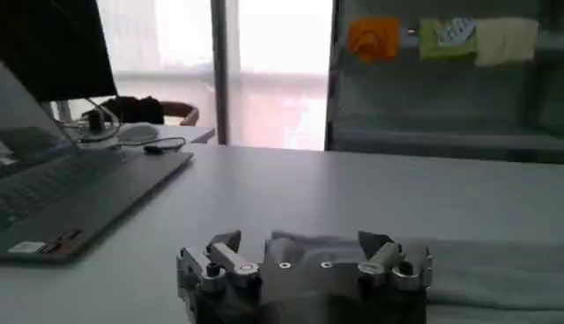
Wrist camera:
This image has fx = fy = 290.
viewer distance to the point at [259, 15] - 166.3 centimetres.
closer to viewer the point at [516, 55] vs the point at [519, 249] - The point at [519, 249].
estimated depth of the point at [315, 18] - 160.1 centimetres.
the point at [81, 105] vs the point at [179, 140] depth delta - 133.2 centimetres.
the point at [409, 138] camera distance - 114.4 centimetres.
